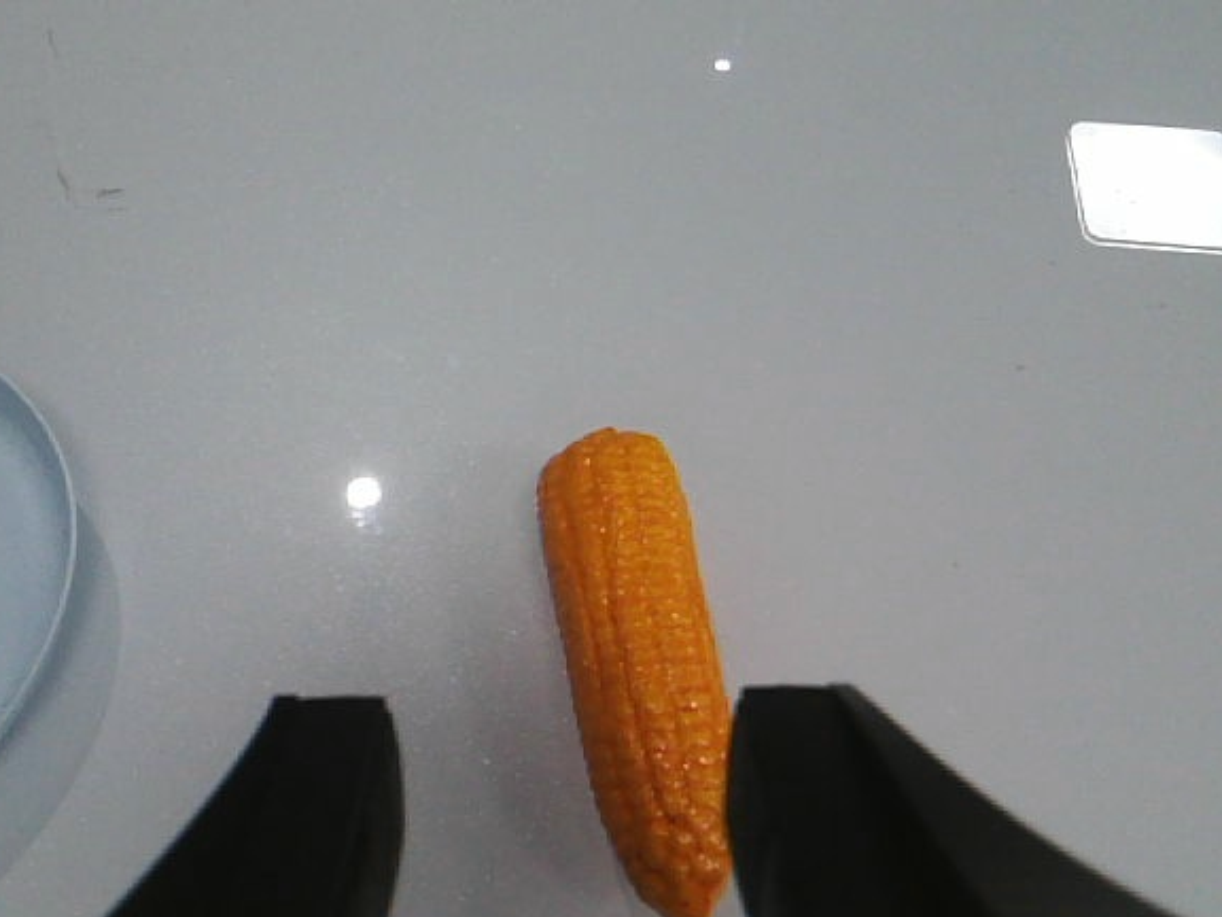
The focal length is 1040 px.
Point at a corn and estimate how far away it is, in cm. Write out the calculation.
Position in the image: (650, 705)
Edge pixels: (574, 695), (719, 665)
Size in pixels = √((719 - 574)² + (695 - 665)²) = 148 px
Physical size ≈ 3.9 cm
Distance = focal length · physical size / size in pixels = 1040 · 3.9 / 148 = 27.4 cm
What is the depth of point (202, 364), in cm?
37.7
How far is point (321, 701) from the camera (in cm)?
10.6
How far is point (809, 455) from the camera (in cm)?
35.1
